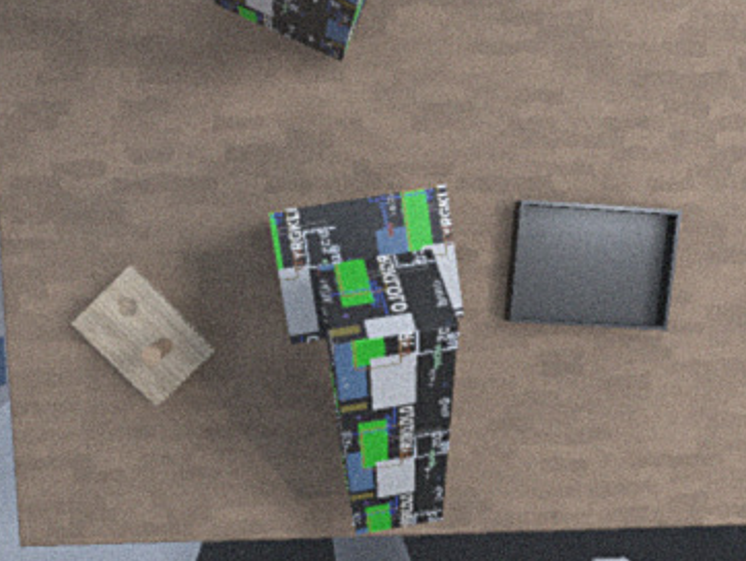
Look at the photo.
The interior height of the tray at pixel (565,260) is 0.010 m.
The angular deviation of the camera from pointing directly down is 7 degrees.
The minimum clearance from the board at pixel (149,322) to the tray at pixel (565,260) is 0.163 m.
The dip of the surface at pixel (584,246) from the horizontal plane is 0 degrees.
